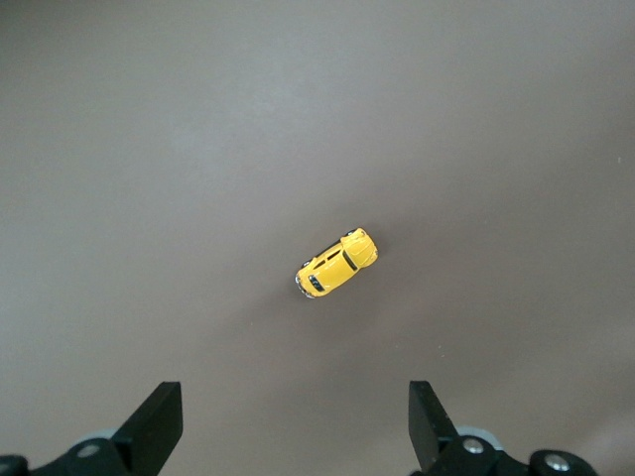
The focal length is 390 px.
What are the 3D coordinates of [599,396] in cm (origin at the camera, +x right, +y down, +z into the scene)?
(42.2, 23.3, 57.6)

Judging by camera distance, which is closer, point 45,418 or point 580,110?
point 580,110

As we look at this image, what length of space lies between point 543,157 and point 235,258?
1.373 ft

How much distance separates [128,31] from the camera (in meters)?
0.430

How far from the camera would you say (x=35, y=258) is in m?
0.474

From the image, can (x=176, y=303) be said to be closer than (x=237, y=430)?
Yes

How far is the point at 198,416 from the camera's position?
535 millimetres

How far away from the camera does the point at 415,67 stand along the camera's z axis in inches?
18.13

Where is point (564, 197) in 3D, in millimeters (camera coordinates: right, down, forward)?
(324, -59, 508)

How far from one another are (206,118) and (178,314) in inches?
9.93

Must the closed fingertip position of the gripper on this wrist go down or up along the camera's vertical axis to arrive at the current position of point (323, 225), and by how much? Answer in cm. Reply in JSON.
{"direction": "up", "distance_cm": 8.4}

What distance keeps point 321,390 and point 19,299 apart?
1.349ft

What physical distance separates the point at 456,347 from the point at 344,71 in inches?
15.68

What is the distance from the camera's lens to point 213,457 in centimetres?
55.0

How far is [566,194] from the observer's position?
50.7cm

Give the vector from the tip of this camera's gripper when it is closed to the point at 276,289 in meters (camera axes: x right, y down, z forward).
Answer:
(-0.048, -0.001, 0.342)

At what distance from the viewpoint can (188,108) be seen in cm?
45.1

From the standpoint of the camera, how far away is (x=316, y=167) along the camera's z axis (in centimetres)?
47.7

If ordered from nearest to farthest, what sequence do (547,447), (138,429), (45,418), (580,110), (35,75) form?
(138,429), (35,75), (580,110), (45,418), (547,447)

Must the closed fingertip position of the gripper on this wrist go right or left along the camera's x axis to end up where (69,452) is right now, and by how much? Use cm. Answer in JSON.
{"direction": "left", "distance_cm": 5.7}

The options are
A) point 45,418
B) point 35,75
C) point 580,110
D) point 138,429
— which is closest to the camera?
point 138,429

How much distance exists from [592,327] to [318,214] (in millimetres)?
430

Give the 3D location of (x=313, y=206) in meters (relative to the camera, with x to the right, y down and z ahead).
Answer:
(-0.010, -0.045, 0.487)

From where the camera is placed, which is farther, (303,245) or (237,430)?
(237,430)

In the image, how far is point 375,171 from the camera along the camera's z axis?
48.4 centimetres

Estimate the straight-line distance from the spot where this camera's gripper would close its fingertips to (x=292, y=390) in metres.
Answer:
0.401

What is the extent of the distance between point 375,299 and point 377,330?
0.045 meters
